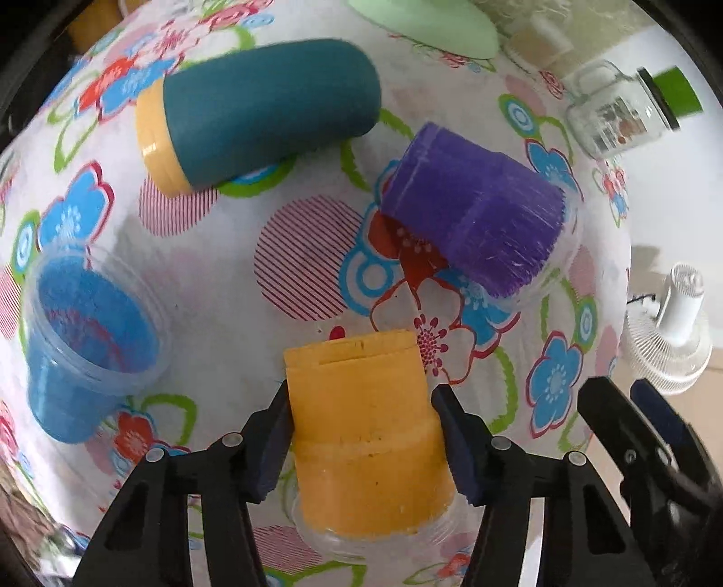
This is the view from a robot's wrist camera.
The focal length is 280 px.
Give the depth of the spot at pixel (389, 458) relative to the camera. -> 0.084 m
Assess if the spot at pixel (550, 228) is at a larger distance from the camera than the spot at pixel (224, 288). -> no
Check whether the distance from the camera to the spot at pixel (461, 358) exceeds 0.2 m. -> no
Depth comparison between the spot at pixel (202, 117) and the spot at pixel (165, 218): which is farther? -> the spot at pixel (165, 218)
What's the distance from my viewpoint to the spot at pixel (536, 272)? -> 0.099 m
